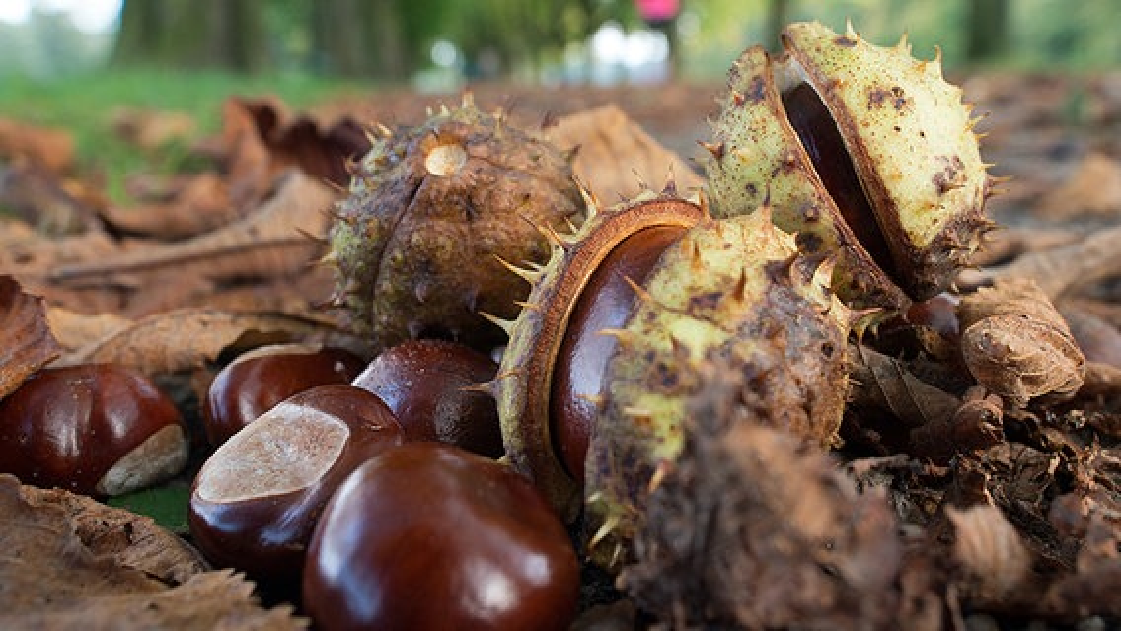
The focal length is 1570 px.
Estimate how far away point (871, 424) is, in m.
0.254
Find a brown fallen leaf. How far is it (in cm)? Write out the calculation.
Position in the image: (206, 340)
Edges: (60, 359), (364, 340)
Size in pixels = √((364 - 60)² + (359 - 340)²) = 305 px
Physical size ≈ 6.1 cm
Distance = focal length · physical size / size in pixels = 1570 · 6.1 / 305 = 31.4 cm
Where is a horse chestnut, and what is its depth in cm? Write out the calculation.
Position in the image: (285, 478)
Edges: (206, 555), (370, 393)
Size in pixels = √((370 - 206)² + (555 - 393)²) = 231 px
Physical size ≈ 3.3 cm
Distance = focal length · physical size / size in pixels = 1570 · 3.3 / 231 = 22.4 cm
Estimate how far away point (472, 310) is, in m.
0.267
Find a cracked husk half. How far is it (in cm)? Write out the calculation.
Position in the image: (855, 160)
Edges: (737, 60), (968, 261)
Size in pixels = √((968 - 737)² + (261 - 60)²) = 306 px
Physical size ≈ 4.8 cm
Distance = focal length · physical size / size in pixels = 1570 · 4.8 / 306 = 24.6 cm
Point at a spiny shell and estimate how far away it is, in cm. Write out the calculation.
Position in the image: (699, 326)
Edges: (589, 523), (802, 259)
Size in pixels = √((802 - 589)² + (523 - 259)²) = 339 px
Physical size ≈ 4.5 cm
Distance = focal length · physical size / size in pixels = 1570 · 4.5 / 339 = 20.8 cm
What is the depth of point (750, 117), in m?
0.249
